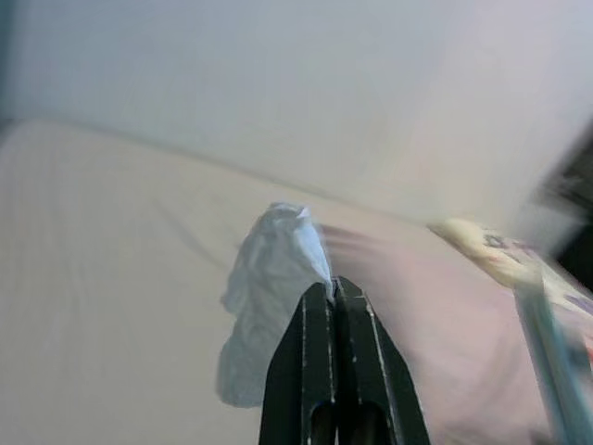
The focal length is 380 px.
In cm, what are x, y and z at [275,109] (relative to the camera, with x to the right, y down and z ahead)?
(-5.8, -26.9, 90.9)

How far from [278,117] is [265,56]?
0.140m

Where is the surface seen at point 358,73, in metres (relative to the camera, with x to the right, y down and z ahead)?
(0.141, -0.357, 0.910)

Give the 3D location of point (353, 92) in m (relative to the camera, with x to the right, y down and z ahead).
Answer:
(0.132, -0.318, 0.927)

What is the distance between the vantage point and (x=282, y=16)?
0.836 m

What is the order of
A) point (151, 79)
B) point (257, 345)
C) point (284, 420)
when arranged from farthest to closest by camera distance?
point (151, 79)
point (257, 345)
point (284, 420)

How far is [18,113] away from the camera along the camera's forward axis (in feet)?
2.755

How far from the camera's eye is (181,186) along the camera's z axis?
82.3cm

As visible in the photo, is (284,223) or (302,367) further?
(284,223)

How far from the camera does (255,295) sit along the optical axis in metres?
0.137

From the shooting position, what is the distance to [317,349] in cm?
7.8

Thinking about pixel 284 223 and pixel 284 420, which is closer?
pixel 284 420

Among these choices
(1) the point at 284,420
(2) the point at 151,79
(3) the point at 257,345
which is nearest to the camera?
(1) the point at 284,420

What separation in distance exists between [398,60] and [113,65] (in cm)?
65.8

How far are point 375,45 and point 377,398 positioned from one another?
949mm

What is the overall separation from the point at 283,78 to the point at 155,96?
0.295 metres

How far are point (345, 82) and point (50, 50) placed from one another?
660 millimetres

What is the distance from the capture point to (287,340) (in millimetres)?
84

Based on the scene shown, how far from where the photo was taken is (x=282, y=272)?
0.131 meters

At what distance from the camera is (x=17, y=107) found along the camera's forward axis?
83.6 cm

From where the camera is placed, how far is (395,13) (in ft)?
2.834

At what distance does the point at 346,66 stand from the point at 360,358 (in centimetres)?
92.0

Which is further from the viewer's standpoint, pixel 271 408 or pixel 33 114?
pixel 33 114
